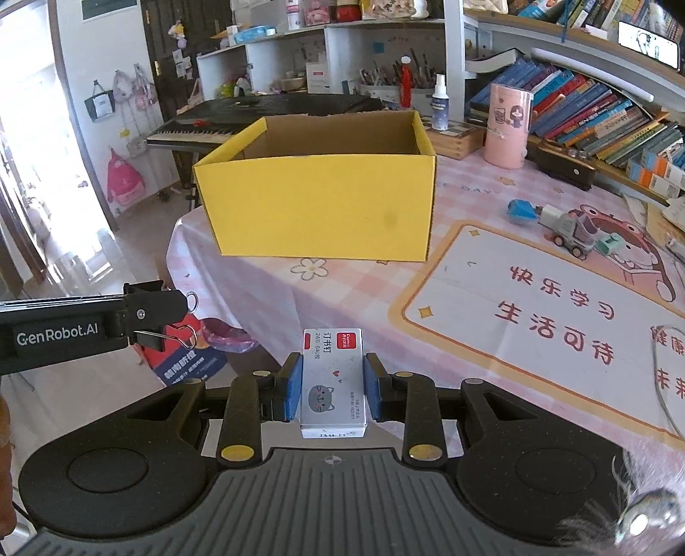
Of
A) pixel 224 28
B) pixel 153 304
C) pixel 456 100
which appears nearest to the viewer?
pixel 153 304

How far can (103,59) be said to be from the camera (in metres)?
1.446

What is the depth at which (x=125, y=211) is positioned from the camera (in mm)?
2189

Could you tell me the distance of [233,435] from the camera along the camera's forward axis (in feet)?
0.204

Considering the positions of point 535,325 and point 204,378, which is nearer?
point 535,325

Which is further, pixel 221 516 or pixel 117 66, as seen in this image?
pixel 117 66

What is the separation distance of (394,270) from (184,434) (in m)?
0.283

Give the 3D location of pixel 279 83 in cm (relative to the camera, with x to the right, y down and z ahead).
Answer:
(-19.7, -78.3, 106.0)

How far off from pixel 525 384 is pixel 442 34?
3.312 feet

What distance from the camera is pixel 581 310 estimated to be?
0.254 metres

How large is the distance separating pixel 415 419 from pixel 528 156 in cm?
72.2

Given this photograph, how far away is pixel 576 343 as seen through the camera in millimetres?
227

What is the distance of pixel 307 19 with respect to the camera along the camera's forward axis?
2.446 feet

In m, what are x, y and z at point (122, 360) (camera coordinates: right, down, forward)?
(-0.934, 0.343, 1.190)

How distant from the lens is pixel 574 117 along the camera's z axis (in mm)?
493

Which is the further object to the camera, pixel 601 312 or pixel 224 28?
pixel 224 28

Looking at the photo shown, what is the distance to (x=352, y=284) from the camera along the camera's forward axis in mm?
313

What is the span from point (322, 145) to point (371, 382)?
42.7cm

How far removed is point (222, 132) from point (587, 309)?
944 mm

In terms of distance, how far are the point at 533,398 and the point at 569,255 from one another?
22.4 centimetres

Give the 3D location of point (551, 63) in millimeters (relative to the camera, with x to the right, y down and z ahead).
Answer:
(501, -501, 461)

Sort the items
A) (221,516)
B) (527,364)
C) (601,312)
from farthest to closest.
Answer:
(601,312) > (527,364) > (221,516)

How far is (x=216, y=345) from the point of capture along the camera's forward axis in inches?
32.83
